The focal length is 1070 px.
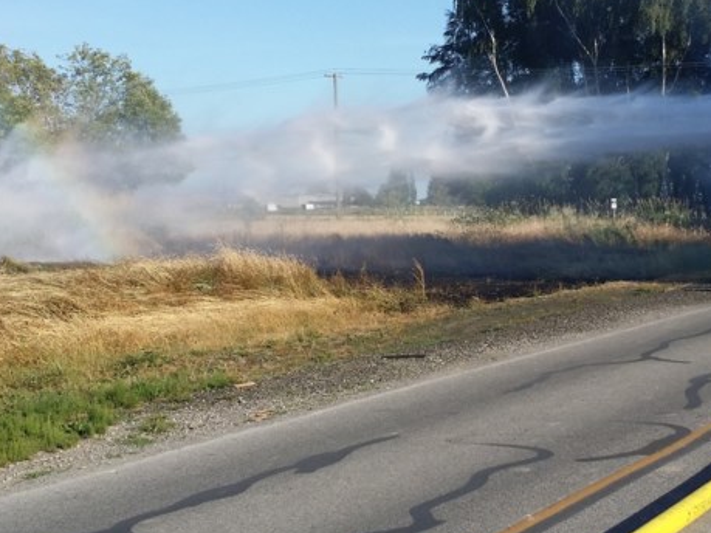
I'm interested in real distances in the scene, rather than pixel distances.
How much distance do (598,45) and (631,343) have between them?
107 feet

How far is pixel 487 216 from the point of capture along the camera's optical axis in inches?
1562

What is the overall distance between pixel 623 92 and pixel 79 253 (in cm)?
2411

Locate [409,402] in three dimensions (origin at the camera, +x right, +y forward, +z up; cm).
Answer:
(52, 1014, -127)

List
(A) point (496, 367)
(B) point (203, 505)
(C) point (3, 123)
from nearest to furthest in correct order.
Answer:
1. (B) point (203, 505)
2. (A) point (496, 367)
3. (C) point (3, 123)

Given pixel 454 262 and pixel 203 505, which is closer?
pixel 203 505

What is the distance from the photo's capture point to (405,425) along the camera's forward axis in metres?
9.05

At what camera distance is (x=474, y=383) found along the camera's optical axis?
10.9 meters

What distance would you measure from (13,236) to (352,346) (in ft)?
61.8

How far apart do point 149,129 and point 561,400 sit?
2857 cm

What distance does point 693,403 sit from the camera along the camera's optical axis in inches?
362

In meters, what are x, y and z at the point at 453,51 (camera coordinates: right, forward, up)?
(4.26, 46.02, 9.38)

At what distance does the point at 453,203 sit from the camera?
45.9m

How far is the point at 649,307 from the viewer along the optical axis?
57.8 feet

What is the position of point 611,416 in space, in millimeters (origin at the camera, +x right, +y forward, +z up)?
(2151, 8889, -1260)

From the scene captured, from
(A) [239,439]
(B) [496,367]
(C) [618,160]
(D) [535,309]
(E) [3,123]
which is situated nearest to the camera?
(A) [239,439]

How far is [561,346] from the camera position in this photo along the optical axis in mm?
13359

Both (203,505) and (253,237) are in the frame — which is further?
(253,237)

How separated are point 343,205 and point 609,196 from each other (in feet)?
36.9

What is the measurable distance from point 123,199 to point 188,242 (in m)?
2.25

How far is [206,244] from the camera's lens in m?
30.5

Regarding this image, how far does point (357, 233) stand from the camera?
116 ft

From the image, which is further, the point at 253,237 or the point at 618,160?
the point at 618,160
